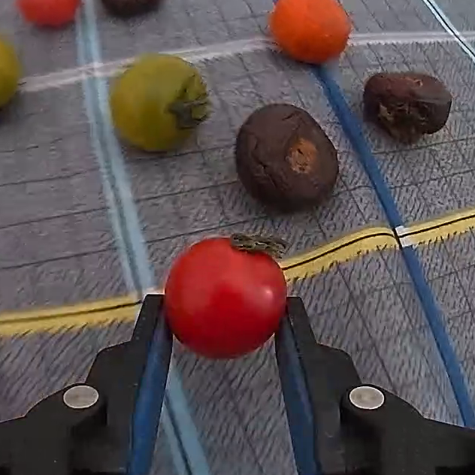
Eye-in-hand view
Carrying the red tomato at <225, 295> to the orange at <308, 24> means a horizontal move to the right in the frame.
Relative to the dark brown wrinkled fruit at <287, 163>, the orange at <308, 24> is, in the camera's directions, 0.016 metres right, 0.064 metres up and 0.038 metres forward.
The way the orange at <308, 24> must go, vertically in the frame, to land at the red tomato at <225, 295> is down.
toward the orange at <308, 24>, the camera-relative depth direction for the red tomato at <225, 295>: farther
